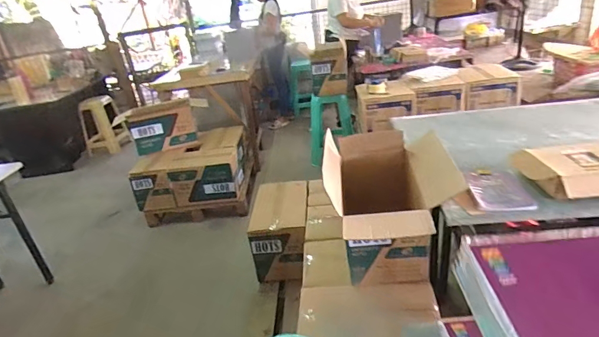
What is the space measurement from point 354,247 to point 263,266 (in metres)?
0.699

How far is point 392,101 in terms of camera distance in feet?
8.314

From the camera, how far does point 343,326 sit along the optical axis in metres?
1.247

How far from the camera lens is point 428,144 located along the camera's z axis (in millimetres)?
1414

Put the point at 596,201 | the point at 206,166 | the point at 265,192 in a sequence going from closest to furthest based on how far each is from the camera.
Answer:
1. the point at 596,201
2. the point at 265,192
3. the point at 206,166

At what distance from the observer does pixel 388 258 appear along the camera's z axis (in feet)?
4.171

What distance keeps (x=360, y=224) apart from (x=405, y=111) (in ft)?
4.982

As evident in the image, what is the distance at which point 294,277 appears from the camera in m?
1.802

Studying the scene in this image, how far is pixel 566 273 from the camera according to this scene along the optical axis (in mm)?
476

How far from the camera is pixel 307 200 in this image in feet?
6.447

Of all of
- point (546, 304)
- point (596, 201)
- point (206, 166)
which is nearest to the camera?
point (546, 304)

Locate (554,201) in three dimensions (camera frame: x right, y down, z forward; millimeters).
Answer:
(734, 94, 1106)

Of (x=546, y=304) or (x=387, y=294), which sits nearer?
(x=546, y=304)

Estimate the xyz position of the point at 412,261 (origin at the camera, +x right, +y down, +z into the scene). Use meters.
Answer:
(0.366, 0.301, 1.244)

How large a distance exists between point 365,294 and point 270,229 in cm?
63.9

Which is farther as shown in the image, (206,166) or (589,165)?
(206,166)

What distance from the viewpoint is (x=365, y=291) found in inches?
50.75

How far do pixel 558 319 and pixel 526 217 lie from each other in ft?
2.207

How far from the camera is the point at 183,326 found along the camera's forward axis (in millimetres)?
2026

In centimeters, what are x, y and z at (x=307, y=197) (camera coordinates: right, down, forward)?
(4.1, 15.0, 199.5)

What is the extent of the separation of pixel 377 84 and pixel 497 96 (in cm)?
80.1

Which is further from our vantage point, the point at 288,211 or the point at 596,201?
the point at 288,211

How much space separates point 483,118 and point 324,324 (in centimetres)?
133.0
